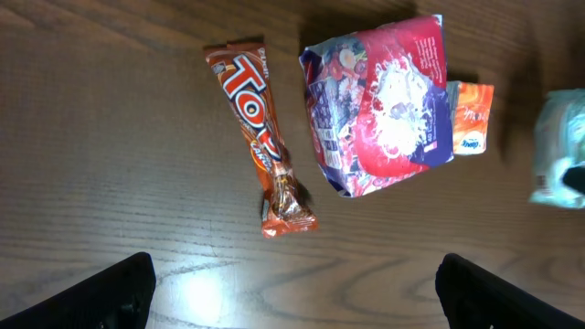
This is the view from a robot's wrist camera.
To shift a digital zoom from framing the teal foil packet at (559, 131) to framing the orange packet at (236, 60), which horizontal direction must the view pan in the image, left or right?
Left

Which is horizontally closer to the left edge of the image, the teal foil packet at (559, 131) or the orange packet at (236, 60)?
The orange packet

